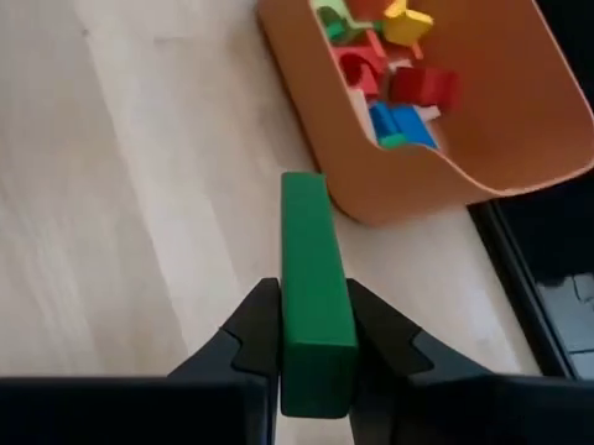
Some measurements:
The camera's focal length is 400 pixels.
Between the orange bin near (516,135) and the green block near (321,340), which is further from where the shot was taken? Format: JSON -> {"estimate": "orange bin"}
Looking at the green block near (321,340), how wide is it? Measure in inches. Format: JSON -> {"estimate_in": 0.6}
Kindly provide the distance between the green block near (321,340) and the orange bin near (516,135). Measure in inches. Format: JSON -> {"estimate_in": 13.5}
